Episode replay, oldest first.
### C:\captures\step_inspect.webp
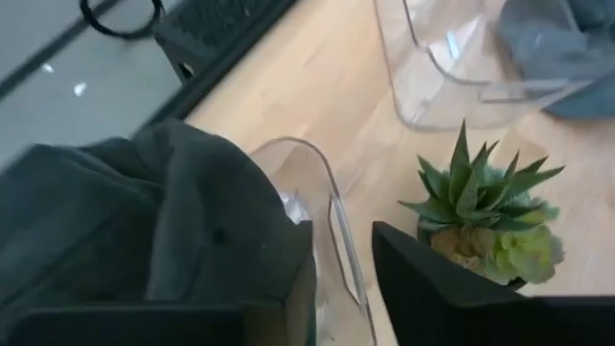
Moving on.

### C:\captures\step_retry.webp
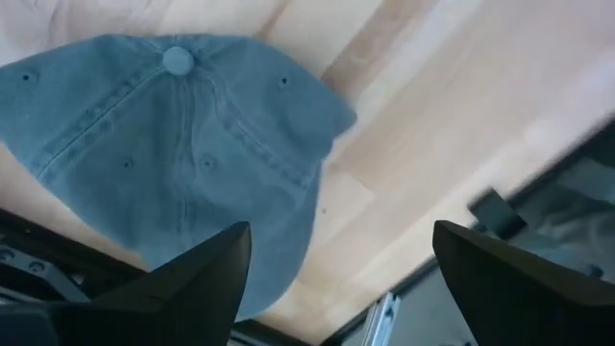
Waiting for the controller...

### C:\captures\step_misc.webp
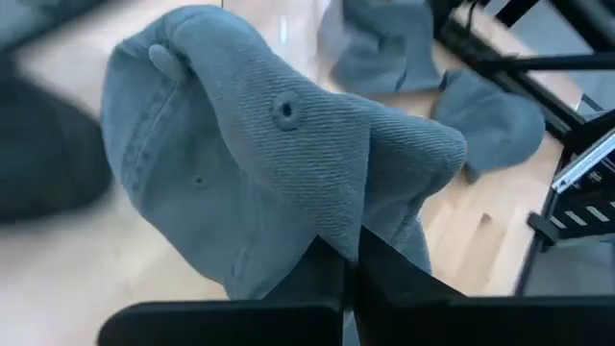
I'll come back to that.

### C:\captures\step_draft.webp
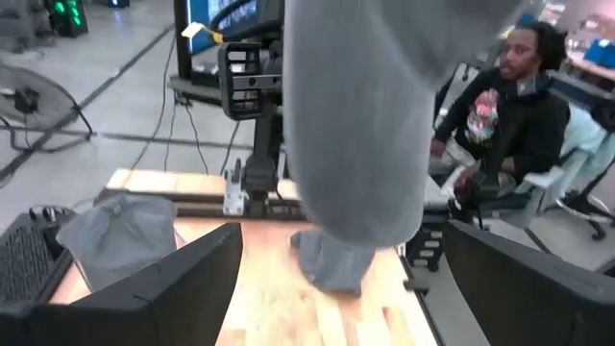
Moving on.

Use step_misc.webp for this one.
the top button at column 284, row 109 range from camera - 8.3 centimeters
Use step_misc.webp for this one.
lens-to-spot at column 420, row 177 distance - 9.3 centimeters
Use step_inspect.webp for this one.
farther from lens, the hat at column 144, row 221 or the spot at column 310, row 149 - the spot at column 310, row 149
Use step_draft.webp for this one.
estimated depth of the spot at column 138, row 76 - 366.4 centimeters
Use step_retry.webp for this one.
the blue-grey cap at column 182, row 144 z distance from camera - 17.6 centimeters
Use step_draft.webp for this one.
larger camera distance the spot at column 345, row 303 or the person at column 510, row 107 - the person at column 510, row 107
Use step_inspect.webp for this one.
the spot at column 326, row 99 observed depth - 35.4 centimeters
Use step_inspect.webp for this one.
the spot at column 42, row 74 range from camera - 128.6 centimeters
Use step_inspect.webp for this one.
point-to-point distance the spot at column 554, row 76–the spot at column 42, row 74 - 170.8 centimeters
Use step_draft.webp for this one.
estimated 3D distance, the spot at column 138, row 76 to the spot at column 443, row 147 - 352.3 centimeters
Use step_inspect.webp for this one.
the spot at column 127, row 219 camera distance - 14.5 centimeters
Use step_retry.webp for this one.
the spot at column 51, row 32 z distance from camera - 17.7 centimeters
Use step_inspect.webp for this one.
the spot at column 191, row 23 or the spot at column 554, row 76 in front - the spot at column 554, row 76
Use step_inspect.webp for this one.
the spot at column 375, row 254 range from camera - 9.9 centimeters
